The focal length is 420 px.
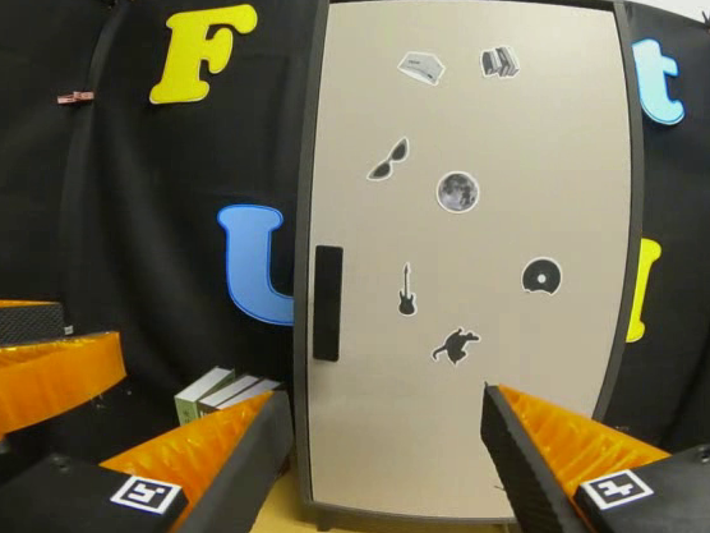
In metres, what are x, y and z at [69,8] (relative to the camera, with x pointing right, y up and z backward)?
(-0.863, 0.790, -0.732)

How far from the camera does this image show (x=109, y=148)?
2.999 feet

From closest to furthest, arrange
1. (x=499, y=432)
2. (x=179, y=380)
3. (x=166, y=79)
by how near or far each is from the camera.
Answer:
(x=499, y=432), (x=166, y=79), (x=179, y=380)

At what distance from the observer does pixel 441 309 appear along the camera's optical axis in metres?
0.433

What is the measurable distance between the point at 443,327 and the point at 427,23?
400 millimetres

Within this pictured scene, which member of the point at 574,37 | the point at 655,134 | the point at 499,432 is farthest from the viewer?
the point at 655,134

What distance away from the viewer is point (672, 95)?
753 mm

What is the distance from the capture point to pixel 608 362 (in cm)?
39.6

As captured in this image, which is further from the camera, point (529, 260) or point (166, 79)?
point (166, 79)

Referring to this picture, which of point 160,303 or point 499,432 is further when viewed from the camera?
point 160,303

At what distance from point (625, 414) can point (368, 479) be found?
906 mm

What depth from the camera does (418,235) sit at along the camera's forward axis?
0.427 m

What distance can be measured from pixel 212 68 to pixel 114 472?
1064 millimetres

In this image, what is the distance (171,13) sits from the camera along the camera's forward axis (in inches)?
34.36

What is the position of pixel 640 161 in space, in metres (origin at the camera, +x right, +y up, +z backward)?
(0.312, 0.119, -0.352)

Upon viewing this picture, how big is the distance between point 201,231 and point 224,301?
196 mm

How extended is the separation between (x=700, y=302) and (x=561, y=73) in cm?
96.9

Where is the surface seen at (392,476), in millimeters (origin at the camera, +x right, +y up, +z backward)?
(45, -327, -489)

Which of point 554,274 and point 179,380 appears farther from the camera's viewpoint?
point 179,380

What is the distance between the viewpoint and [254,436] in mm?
118

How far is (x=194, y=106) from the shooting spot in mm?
899

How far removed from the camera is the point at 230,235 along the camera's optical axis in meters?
0.927

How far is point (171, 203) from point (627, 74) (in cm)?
97.8
